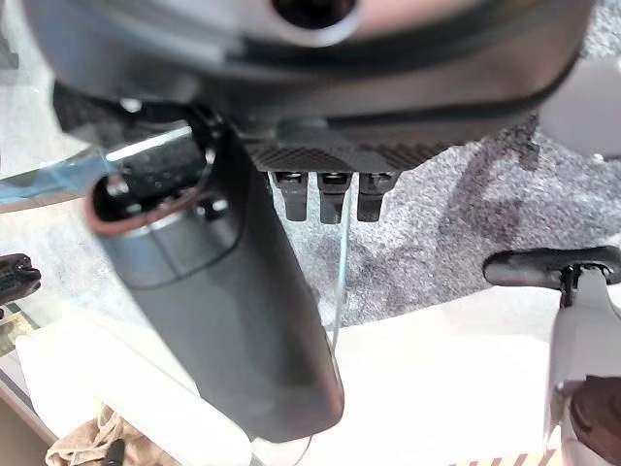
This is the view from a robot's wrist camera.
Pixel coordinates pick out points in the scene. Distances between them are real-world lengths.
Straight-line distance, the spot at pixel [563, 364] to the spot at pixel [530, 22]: thirty-six centimetres.
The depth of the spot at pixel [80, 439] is forty centimetres.
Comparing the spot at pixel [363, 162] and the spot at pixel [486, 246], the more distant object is the spot at pixel [486, 246].
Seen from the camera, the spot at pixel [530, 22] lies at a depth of four centimetres.
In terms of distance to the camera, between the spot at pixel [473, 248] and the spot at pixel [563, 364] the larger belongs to the spot at pixel [473, 248].
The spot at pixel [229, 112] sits six centimetres from the camera.
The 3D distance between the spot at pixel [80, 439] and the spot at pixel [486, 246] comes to seventy centimetres.
